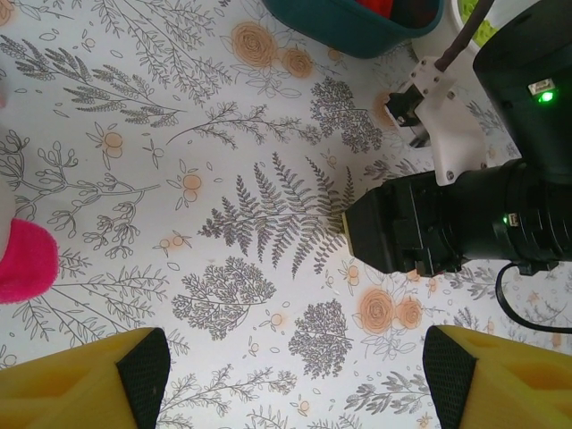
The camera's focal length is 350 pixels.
For the dark teal container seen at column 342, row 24, what's the left/right correction for the gripper?
[1] left: 4.1 cm [2] right: 4.1 cm
=> [2]
depth from camera for the dark teal container
[1] 28.0 cm [2] 126.5 cm [3] 13.2 cm [4] 59.5 cm
=> [1]
Seen from my wrist camera, is the dark teal container above or below my line, and how far?
[1] up: 8.8 cm [2] down: 8.8 cm
=> [1]
